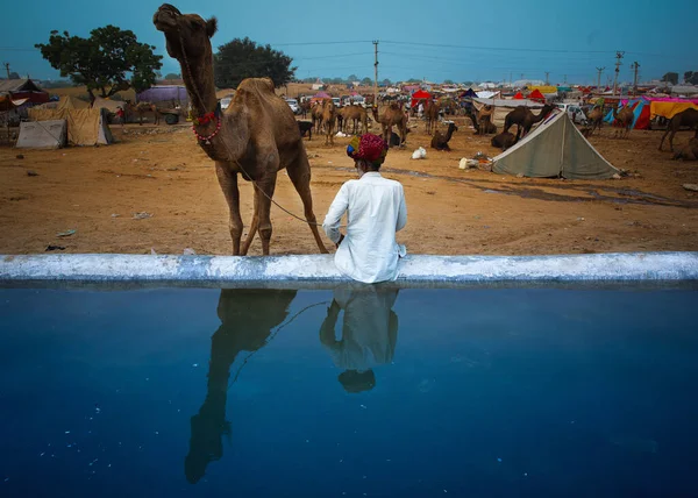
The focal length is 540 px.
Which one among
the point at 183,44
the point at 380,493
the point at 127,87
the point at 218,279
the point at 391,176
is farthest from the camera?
the point at 127,87

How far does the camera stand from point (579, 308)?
4012 mm

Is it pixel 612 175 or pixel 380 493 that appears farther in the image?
pixel 612 175

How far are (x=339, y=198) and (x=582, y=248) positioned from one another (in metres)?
4.22

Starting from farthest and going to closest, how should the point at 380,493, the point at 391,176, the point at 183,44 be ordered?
the point at 391,176 > the point at 183,44 > the point at 380,493

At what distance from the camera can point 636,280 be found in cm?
424

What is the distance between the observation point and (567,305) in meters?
4.05

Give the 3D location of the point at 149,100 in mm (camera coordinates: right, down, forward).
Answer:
(-16010, -11903, 43531)

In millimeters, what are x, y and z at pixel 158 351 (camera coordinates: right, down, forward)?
(-1214, 657, 3463)

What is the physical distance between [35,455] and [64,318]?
1506 millimetres

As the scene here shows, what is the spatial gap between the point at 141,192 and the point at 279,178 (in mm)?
3372

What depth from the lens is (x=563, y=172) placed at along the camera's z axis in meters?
13.3

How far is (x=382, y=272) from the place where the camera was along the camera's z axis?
13.2 feet

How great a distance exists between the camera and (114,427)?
2.78m

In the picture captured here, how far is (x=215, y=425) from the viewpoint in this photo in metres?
2.81

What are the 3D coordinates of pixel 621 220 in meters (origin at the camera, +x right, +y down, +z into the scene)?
(4.37, -0.46, 8.70)

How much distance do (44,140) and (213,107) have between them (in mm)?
17514

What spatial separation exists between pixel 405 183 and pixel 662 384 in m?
9.44

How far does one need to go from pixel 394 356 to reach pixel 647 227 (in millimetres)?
6289

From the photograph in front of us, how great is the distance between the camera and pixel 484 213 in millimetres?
9227

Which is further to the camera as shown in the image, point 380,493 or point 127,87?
point 127,87

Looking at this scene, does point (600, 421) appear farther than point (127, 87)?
No

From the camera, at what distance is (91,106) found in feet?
104
